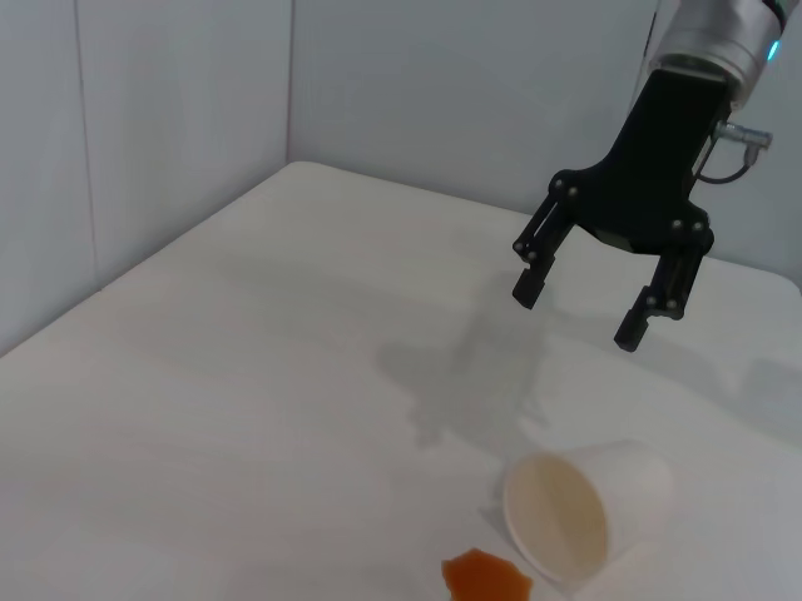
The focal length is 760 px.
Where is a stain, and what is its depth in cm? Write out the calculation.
Location: (485, 580)
Opposite edges: (442, 574), (523, 574)
Size in the image = 523 - 442 = 81 px
Actual size ≈ 4.5 cm
Depth = focal length × actual size / size in the image = 760 × 4.5 / 81 = 42.2 cm
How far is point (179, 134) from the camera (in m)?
0.686
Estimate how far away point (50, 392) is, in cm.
50.0
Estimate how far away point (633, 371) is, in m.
0.630
